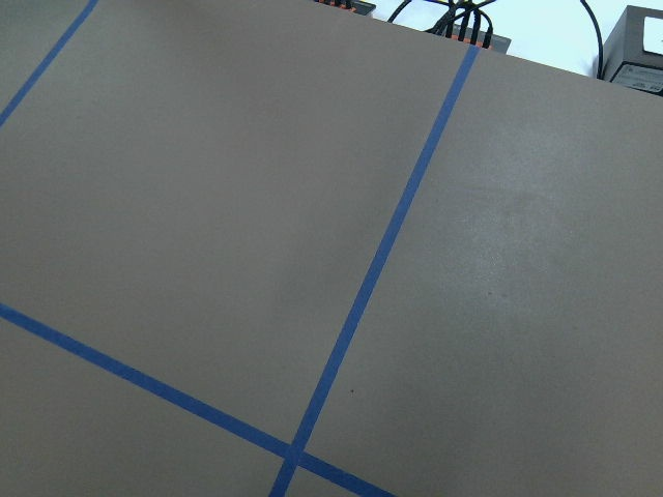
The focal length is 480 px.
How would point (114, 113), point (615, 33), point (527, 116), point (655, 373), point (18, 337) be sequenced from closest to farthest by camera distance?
1. point (655, 373)
2. point (18, 337)
3. point (527, 116)
4. point (114, 113)
5. point (615, 33)

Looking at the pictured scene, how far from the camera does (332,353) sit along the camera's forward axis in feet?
1.206

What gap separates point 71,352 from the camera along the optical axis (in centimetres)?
38.0

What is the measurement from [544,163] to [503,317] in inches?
5.74

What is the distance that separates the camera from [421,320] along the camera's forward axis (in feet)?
1.223

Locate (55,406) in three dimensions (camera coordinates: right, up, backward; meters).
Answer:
(-0.212, -0.122, -0.365)

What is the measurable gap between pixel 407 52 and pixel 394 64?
0.020 metres

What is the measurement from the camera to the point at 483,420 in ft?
1.126

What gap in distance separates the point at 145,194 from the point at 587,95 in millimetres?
414

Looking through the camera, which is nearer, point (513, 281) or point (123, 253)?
point (513, 281)

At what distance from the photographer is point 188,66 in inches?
18.93

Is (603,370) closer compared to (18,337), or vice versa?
(603,370)

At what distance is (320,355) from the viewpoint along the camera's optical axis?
368mm

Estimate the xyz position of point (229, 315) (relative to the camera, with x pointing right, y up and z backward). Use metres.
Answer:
(-0.082, -0.055, -0.384)

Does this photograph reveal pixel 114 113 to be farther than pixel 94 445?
Yes

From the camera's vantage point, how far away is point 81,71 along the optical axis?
487 millimetres

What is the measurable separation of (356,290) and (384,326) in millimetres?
37

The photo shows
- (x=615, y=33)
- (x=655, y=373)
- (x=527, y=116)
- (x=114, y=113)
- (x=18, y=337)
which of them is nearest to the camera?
(x=655, y=373)

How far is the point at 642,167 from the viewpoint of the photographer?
41.0 cm

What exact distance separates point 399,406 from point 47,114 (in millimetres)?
430

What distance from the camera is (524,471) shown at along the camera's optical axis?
0.329m

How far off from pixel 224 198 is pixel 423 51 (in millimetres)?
242

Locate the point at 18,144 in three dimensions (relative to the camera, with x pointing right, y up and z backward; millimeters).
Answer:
(-302, 99, -459)
